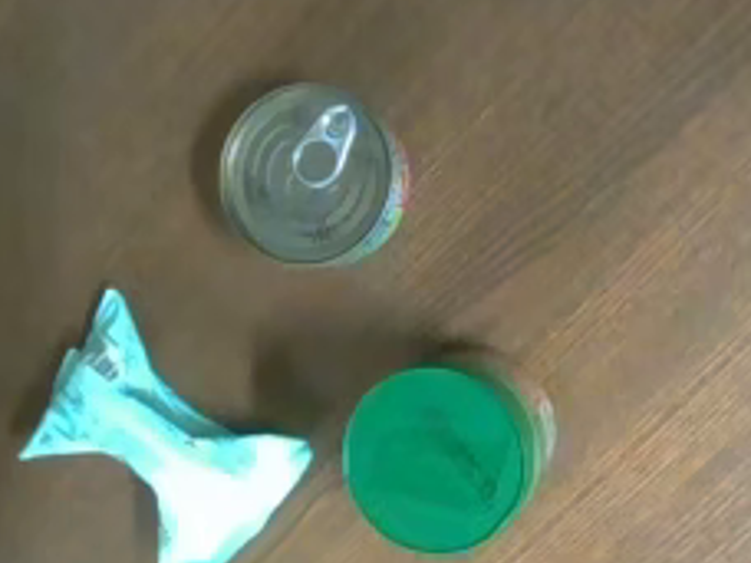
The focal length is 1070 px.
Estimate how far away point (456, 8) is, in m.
0.458
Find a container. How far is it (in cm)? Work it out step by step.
Pixel: (314, 162)
Edge pixels: (245, 113), (378, 246)
Apparent span = sqrt((378 - 245)^2 + (246 - 113)^2) = 188 px
Actual span ≈ 7.9 cm
Distance from the camera = focal length * actual span / apparent span = 1070 * 7.9 / 188 = 45.0 cm
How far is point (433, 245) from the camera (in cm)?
46.0
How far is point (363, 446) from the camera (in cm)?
38.0
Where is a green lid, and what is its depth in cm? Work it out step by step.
Pixel: (439, 429)
Edge pixels: (347, 459), (531, 459)
Apparent span = 531 - 347 = 184 px
Actual span ≈ 6.5 cm
Distance from the camera = focal length * actual span / apparent span = 1070 * 6.5 / 184 = 37.8 cm
